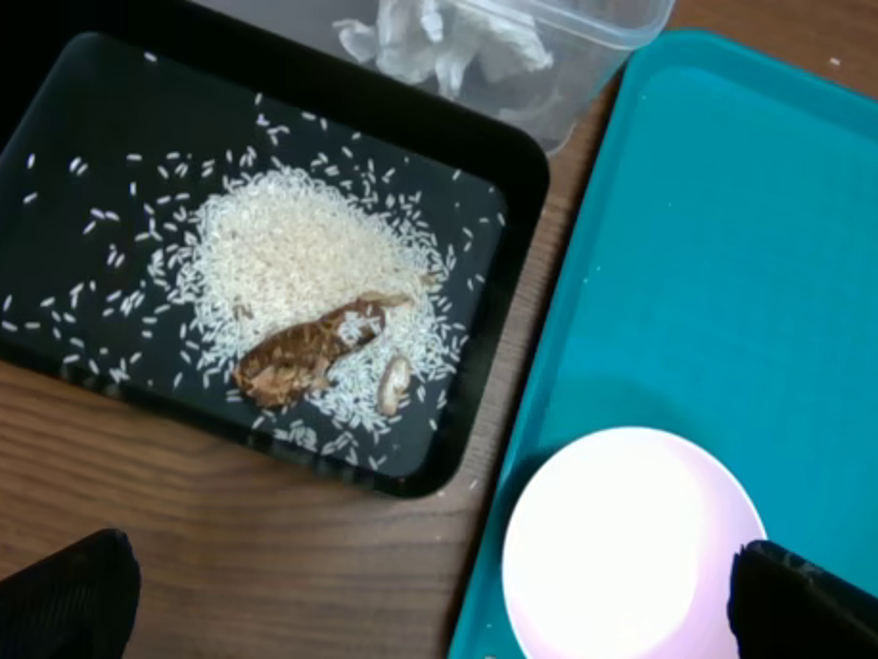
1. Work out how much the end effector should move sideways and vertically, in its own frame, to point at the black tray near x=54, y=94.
left 19.3 centimetres, up 4.9 centimetres
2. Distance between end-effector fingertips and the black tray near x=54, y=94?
33.0 centimetres
